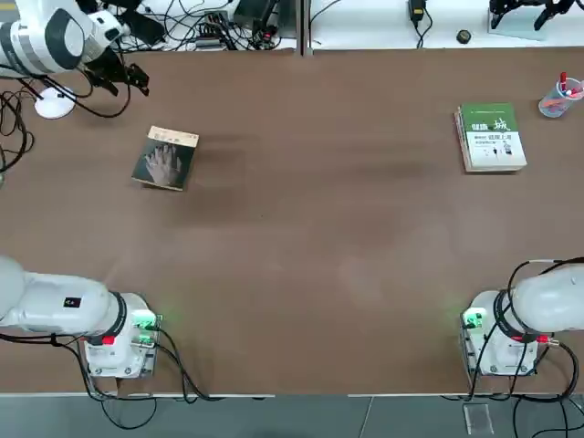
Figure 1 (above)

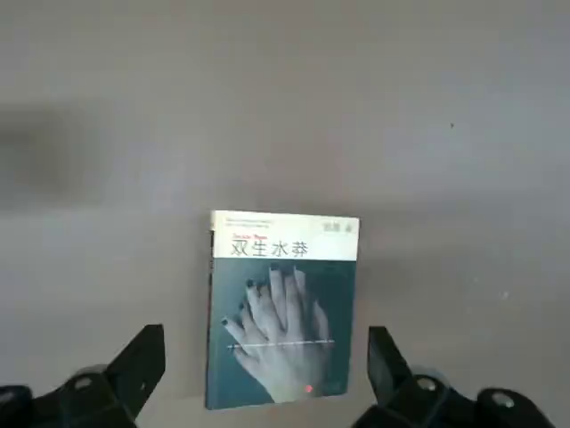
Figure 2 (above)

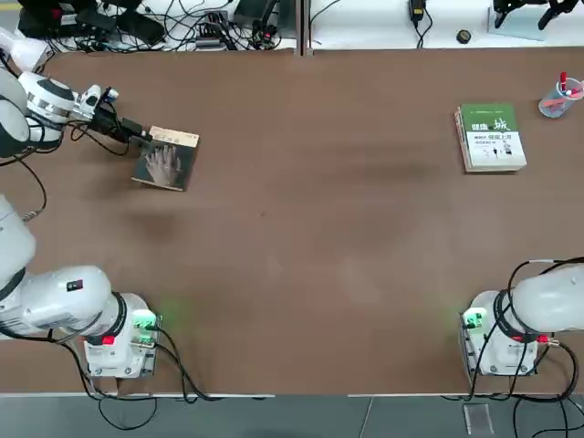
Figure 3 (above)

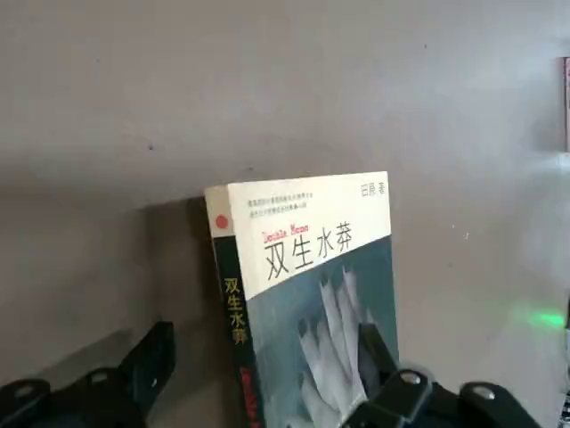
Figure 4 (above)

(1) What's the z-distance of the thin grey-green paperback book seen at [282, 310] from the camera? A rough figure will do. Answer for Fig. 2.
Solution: 39 cm
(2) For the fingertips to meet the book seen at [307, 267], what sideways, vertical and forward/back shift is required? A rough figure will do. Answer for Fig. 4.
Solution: 2 cm right, 2 cm up, 3 cm forward
